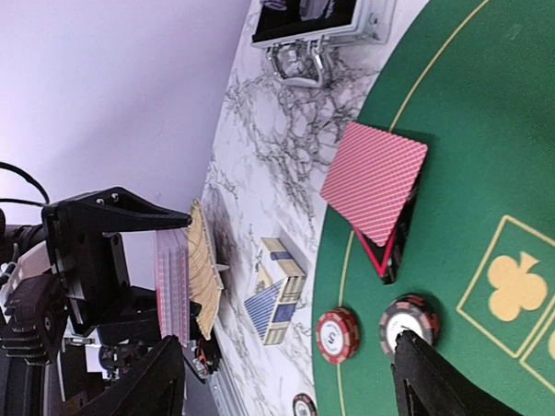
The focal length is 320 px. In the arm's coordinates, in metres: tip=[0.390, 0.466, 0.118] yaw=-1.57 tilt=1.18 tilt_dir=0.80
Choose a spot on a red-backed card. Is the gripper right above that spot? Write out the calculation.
Red-backed card: pixel (377, 163)
Spot straight below the gripper: (455, 312)
Gap right in the image ≈ -0.043 m
Gap up in the image ≈ 0.093 m
Image right, in the arm's axes = (cos(yaw), sin(yaw)) = (cos(-1.57), sin(-1.57)) = (0.001, -1.000)
Image up, in the arm's axes = (-sin(yaw), cos(yaw)) = (1.000, 0.001)
Move = gap right × image right + gap up × image up = -0.043 × (0.001, -1.000) + 0.093 × (1.000, 0.001) = (0.093, 0.043) m
Goal = tip + move = (0.390, 0.466) + (0.093, 0.043) = (0.483, 0.509) m
Distance to move = √(0.093² + 0.043²) = 0.102 m
Lined up (within 0.02 m)? 0.102 ≥ 0.02, so no
